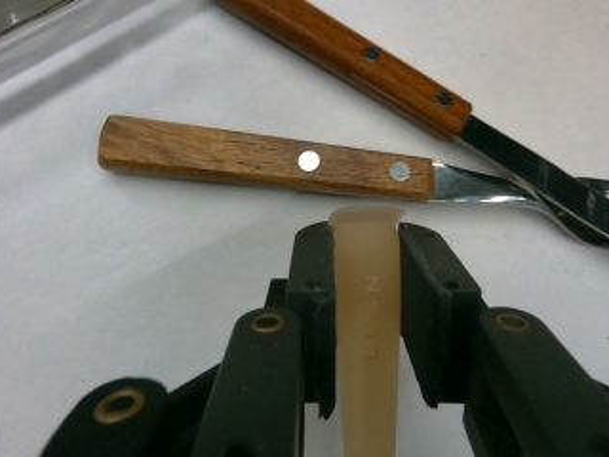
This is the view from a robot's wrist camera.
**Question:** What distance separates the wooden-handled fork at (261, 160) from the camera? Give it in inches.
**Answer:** Around 4.8 in.

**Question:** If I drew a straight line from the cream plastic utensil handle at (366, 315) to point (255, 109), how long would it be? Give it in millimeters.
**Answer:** Around 80 mm.

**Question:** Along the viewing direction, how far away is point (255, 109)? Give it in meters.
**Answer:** Around 0.136 m.

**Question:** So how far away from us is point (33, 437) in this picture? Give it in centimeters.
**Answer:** Around 11.2 cm.

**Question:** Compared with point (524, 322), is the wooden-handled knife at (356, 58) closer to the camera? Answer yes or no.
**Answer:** No.

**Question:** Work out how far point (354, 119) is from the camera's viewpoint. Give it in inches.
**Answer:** Around 5.4 in.

